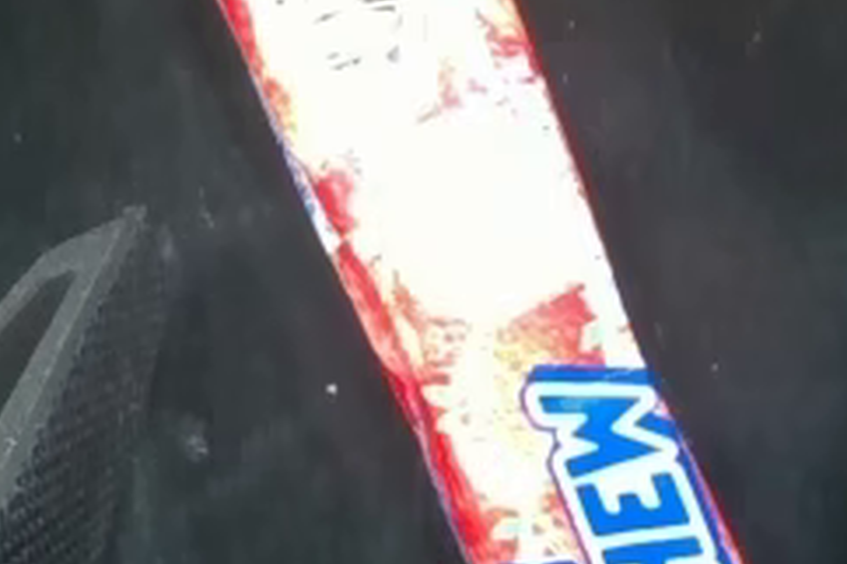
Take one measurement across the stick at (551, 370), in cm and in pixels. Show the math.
Actual size ≈ 2.4 cm
Opposite edges: (416, 427), (635, 336)
Size in pixels = sqrt((635 - 416)^2 + (427 - 336)^2) = 237 px
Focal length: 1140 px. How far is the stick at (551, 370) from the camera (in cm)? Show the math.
Distance from the camera = focal length * actual size / size in pixels = 1140 * 2.4 / 237 = 11.5 cm
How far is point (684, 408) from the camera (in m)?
0.14
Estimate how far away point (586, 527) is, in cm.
11.6
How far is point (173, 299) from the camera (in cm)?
12.9
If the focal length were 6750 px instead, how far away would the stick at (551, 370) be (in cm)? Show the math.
Distance from the camera = focal length * actual size / size in pixels = 6750 * 2.4 / 237 = 68.4 cm
